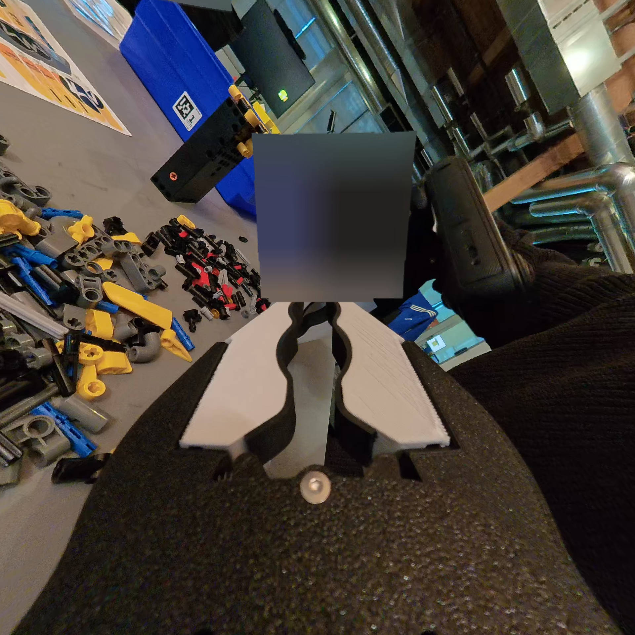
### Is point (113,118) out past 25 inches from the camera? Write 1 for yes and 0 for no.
0

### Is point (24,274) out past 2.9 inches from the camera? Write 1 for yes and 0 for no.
1

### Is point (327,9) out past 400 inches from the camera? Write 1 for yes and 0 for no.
0

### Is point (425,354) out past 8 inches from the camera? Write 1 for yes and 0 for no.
0

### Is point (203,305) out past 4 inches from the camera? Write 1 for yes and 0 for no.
1

